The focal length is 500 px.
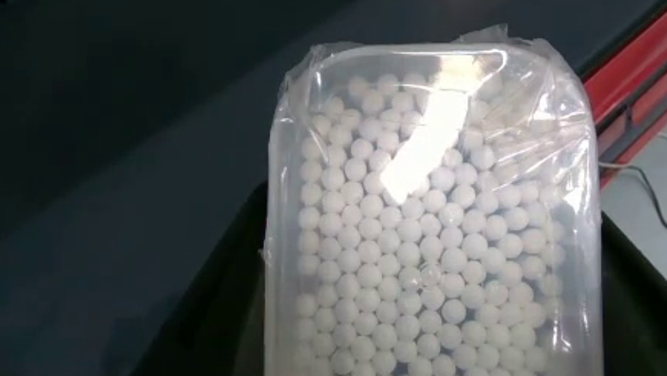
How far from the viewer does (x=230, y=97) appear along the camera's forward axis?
0.337 metres

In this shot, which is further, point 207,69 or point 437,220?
point 207,69

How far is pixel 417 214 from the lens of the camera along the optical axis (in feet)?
0.353

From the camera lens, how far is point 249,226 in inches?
4.66

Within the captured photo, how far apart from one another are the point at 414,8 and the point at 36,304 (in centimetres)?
29.9

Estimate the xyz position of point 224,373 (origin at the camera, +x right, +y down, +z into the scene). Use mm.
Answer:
(-18, 30, 81)

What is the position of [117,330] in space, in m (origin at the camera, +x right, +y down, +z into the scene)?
(-0.118, 0.078, 0.280)

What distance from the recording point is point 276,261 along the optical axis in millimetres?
111

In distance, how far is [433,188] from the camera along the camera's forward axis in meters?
0.109

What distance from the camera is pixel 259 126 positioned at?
0.325 meters

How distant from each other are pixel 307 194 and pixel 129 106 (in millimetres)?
265

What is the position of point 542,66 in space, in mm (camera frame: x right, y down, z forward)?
(47, -27, 111)

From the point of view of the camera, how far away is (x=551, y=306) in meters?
0.098

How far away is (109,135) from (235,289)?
0.876 feet

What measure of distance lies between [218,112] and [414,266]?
0.830 ft

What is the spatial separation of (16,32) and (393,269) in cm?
36.8

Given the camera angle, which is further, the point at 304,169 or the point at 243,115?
the point at 243,115

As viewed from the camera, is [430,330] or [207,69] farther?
[207,69]

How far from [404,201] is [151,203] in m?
0.238

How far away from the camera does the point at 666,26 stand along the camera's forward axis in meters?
0.343

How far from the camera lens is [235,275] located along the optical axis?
10.5 cm
